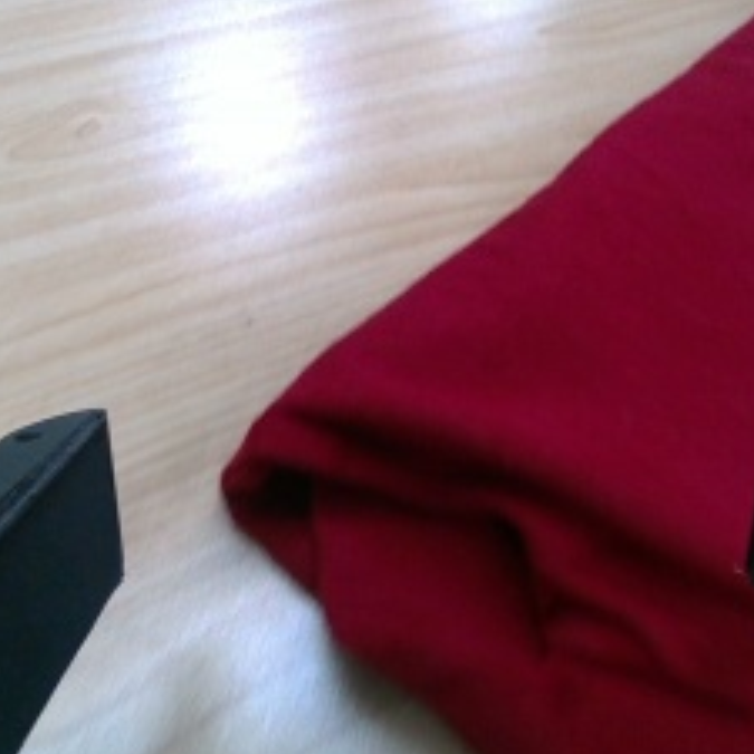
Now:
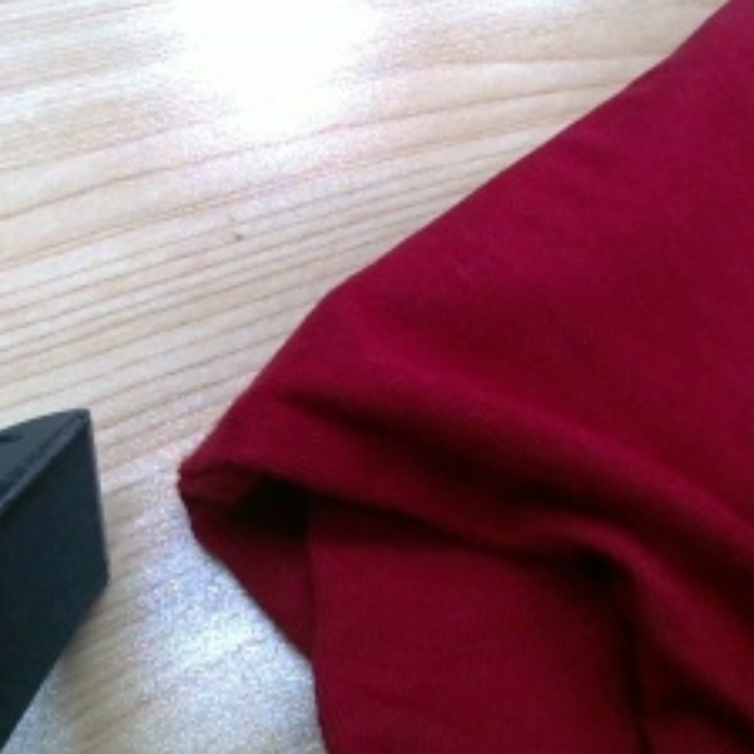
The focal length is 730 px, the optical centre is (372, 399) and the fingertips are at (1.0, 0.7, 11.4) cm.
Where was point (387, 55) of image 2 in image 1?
[352, 184]
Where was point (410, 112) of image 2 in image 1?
[370, 226]
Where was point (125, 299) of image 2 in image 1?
[172, 368]
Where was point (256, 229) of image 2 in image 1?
[263, 315]
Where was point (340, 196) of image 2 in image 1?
[322, 289]
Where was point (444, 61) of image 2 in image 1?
[394, 188]
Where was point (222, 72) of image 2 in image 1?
[230, 202]
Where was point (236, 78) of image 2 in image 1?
[241, 207]
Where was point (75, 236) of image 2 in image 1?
[132, 325]
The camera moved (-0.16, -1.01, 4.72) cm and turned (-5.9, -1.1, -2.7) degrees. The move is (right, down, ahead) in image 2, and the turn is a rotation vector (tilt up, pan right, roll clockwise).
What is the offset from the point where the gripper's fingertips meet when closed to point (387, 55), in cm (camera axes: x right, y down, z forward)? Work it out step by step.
In image 1: (352, 184)
Lens distortion: small
Corrected for the turn = (352, 184) rotated by (5.9, 1.1, 2.7) degrees = (378, 99)
Shift in y = 99 - 55 = 44 px
Pixels from centre = 99 - 399 = -300 px
Depth = (focal length × move down - pixels from centre × move ahead) / shift = (730 × (-1.01) - (-300) × 4.72) / 44 = (-737.3 - (-1416)) / 44 = 678.7 / 44 = 15.4 cm
Right of the camera = (x - centre x) × depth / focal length = (387 - 372) × 15.4 / 730 = 0.3 cm
Down from the camera = (y - centre y) × depth / focal length = (55 - 399) × 15.4 / 730 = -7.3 cm
From the fingertips = (right, down, depth) - fingertips = (0.3, -7.3, 15.4) - (1.0, 0.7, 11.4) = (-0.7, -8.0, 4.0) cm
If I closed now, would that point be between the fingertips? no
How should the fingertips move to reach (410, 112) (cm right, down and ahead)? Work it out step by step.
In image 1: (370, 226)
Lens distortion: small
Corrected for the turn = (370, 226) rotated by (5.9, 1.1, 2.7) degrees = (394, 145)
Shift in y = 145 - 112 = 33 px
Pixels from centre = 145 - 399 = -254 px
Depth = (focal length × move down - pixels from centre × move ahead) / shift = (730 × (-1.01) - (-254) × 4.72) / 33 = (-737.3 - (-1198.88)) / 33 = 461.58 / 33 = 14.0 cm
Right of the camera = (x - centre x) × depth / focal length = (410 - 372) × 14.0 / 730 = 0.7 cm
Down from the camera = (y - centre y) × depth / focal length = (112 - 399) × 14.0 / 730 = -5.5 cm
From the fingertips = (right, down, depth) - fingertips = (0.7, -5.5, 14.0) - (1.0, 0.7, 11.4) = (-0.3, -6.2, 2.6) cm
If I closed now, would that point be between the fingertips? no
